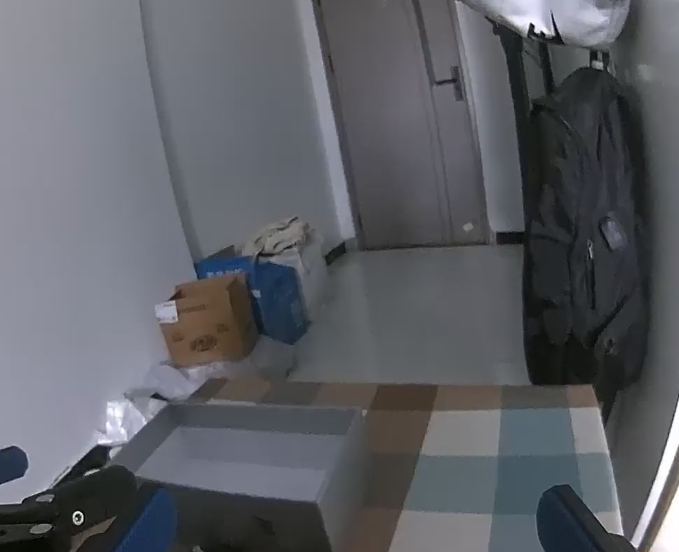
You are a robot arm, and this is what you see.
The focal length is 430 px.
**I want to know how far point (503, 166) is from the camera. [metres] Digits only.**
2.31

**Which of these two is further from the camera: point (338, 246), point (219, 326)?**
point (338, 246)

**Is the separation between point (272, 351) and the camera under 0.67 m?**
no

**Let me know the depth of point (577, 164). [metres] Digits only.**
0.42

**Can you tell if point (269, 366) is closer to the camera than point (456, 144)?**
yes

